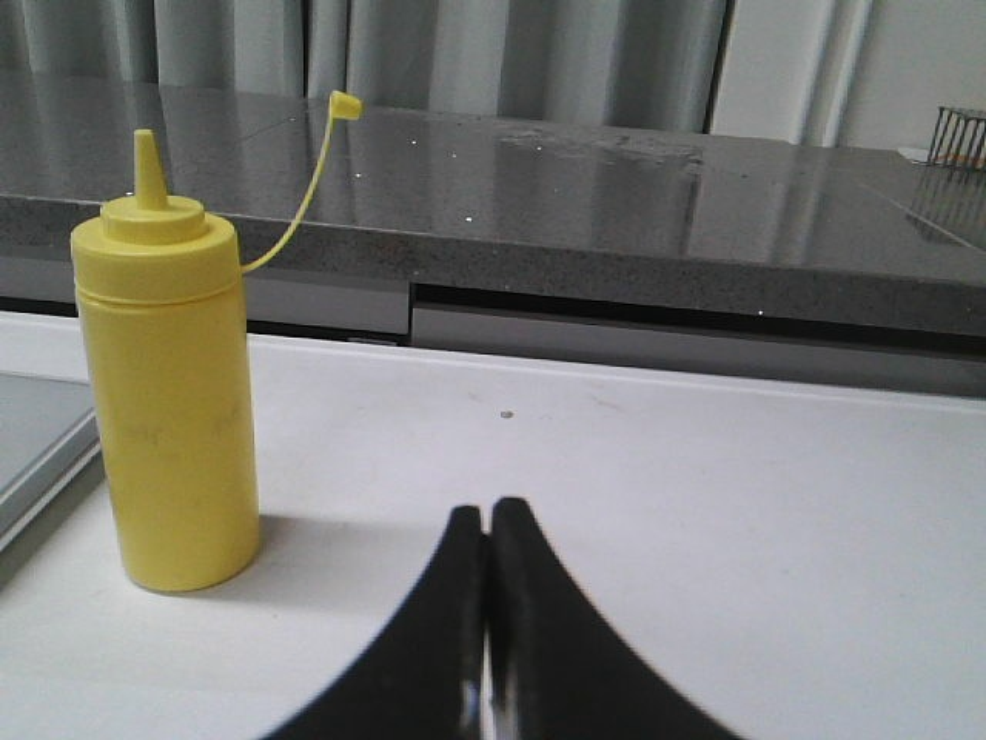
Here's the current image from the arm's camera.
the bottle range from camera: 28.3 cm
the bottle max extent: 19.9 cm
